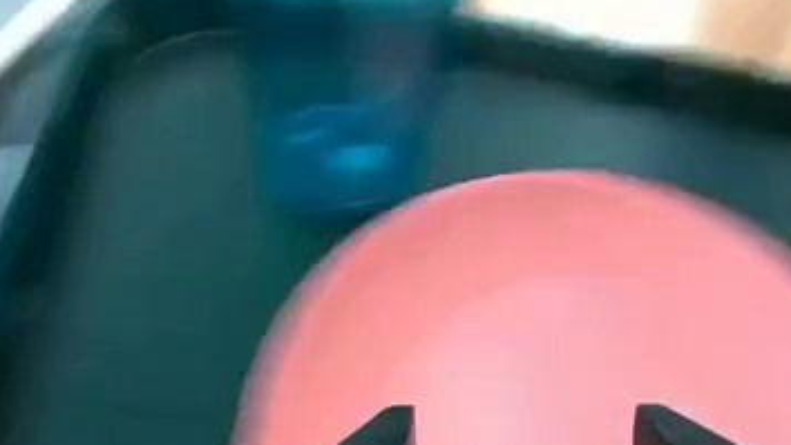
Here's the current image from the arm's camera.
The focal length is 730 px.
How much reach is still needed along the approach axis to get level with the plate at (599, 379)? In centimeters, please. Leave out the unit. 14.1
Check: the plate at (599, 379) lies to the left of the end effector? no
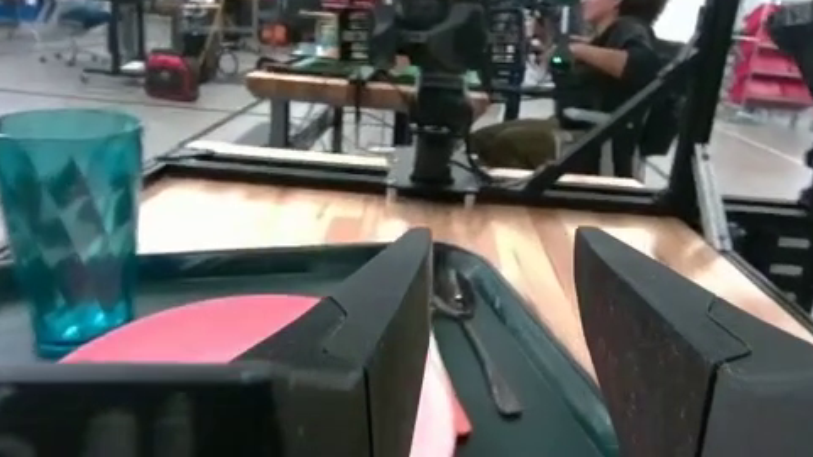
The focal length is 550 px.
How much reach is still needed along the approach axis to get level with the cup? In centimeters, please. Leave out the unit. 21.7
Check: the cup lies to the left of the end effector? yes
